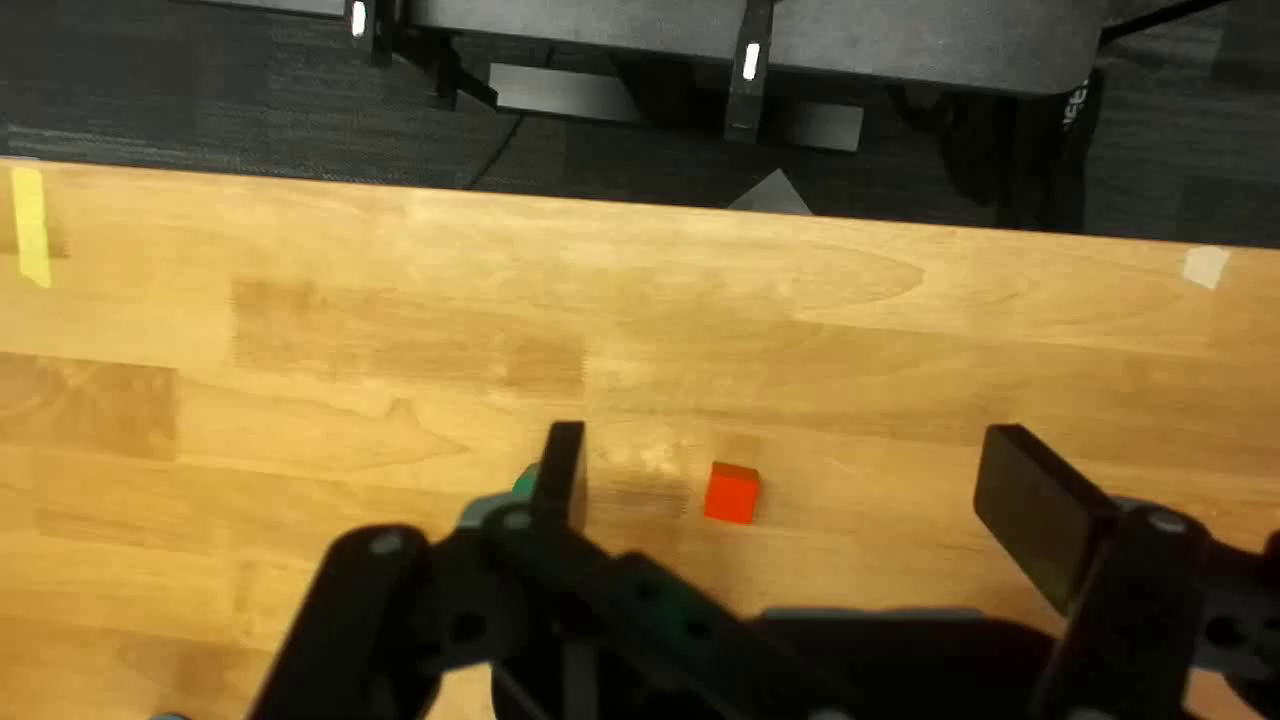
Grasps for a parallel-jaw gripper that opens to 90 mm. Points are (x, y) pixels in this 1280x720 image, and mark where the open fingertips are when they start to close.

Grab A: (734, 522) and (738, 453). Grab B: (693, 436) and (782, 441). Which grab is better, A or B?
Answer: A

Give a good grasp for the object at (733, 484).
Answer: [[693, 482], [769, 493]]

